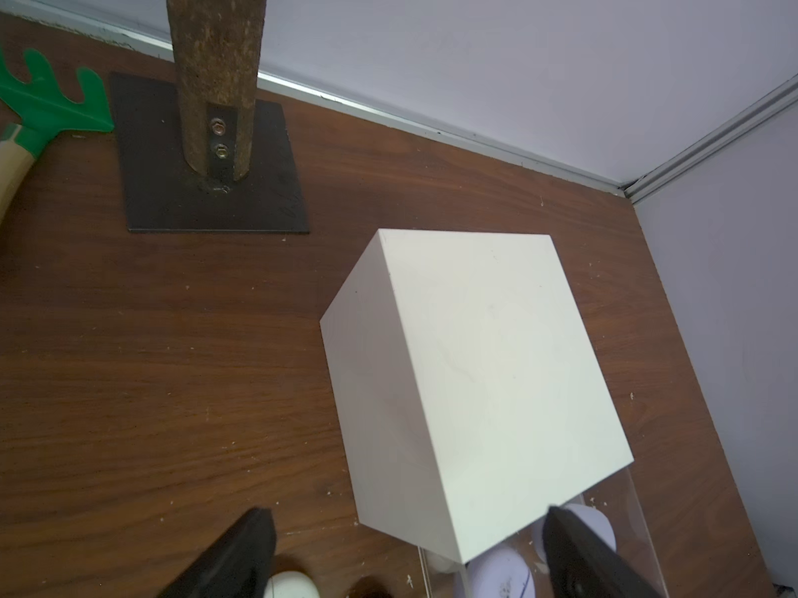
In the wrist image, what vertical offset does the green toy rake at <34, 100> have from the end effector's pointing axis? [meters]
0.112 m up
my fingertips and the dark base plate at <173, 200>: how far apart? [meters]
roughly 0.307 m
Can you confirm the green toy rake at <34, 100> lies to the right of the end effector?
no
How far in front of the end effector tip, along its axis, is the green toy rake at <34, 100>? [meters]
roughly 0.233 m
